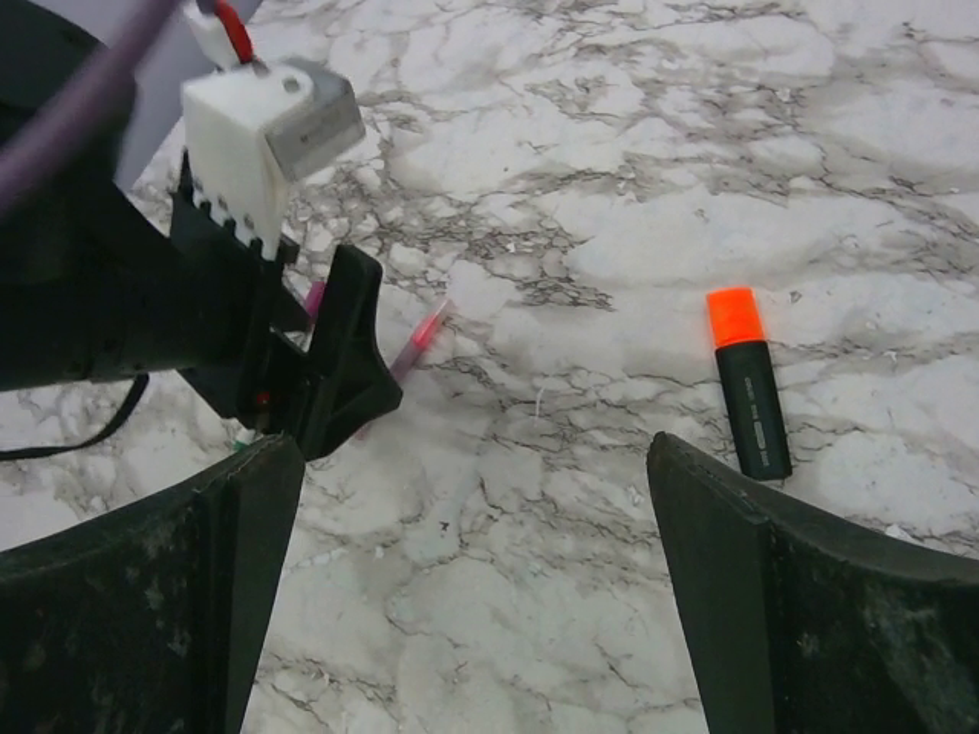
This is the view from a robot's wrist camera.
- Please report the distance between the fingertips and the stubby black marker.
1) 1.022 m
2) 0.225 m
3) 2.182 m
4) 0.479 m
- 2
